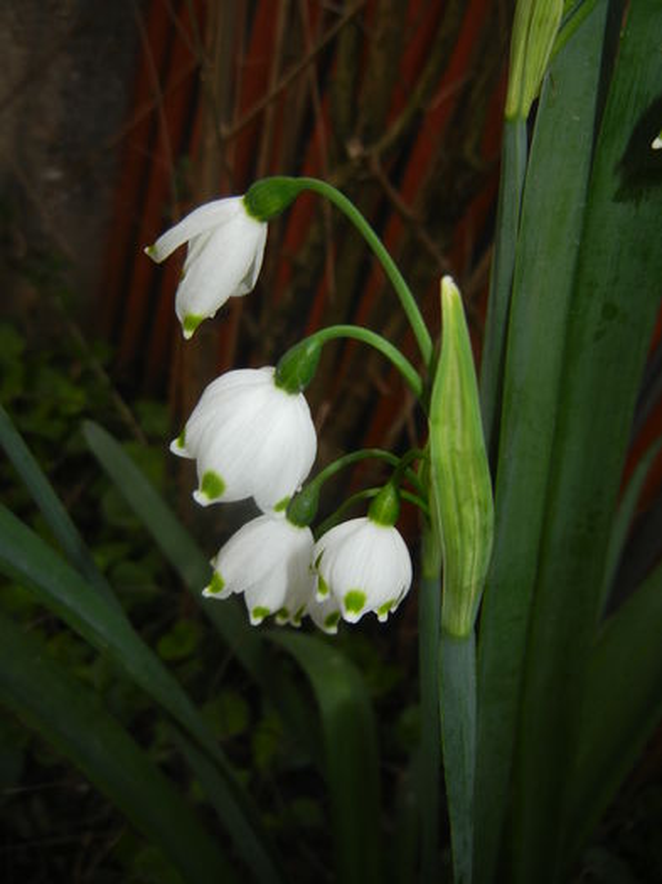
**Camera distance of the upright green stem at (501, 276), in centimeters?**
18.4cm

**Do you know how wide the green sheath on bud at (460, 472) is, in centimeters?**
0.7cm

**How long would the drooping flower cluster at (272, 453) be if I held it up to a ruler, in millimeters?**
57mm

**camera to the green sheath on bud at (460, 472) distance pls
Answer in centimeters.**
16.6cm

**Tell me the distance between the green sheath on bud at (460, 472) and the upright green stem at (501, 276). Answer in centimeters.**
3.2cm

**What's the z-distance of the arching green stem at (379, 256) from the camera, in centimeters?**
17.5cm

